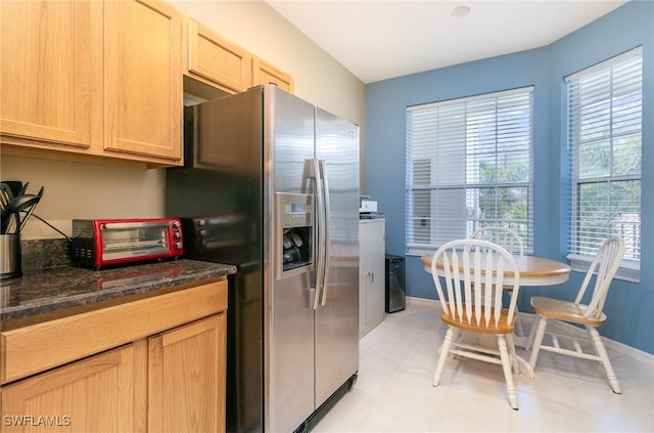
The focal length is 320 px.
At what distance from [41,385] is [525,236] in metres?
3.81

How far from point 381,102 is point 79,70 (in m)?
3.43

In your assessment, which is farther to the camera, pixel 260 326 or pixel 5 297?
pixel 260 326

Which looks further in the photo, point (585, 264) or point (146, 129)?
point (585, 264)

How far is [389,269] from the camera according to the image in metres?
3.54

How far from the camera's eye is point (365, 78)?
405cm

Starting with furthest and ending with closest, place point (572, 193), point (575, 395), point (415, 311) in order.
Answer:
1. point (415, 311)
2. point (572, 193)
3. point (575, 395)

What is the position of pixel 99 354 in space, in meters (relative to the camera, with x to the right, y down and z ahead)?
(-0.75, 0.45, 1.06)

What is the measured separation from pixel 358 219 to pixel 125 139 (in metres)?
1.35

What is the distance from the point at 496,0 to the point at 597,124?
1.42 meters

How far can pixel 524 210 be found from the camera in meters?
3.40

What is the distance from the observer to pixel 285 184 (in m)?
1.52

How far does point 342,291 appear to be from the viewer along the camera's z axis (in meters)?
1.98

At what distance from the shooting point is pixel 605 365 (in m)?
2.06

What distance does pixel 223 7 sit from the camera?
2.16m

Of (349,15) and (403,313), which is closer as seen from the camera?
(349,15)

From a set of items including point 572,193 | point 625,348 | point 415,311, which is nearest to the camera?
point 625,348

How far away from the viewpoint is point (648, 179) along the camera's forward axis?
2438mm

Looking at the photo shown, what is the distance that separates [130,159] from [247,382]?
1.15 m

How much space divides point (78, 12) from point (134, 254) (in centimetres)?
99

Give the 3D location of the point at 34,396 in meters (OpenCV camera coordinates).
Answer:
(-0.84, 0.52, 0.93)

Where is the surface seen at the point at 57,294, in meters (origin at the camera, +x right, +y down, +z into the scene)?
(-0.83, 0.24, 1.00)

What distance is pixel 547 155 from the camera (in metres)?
3.22
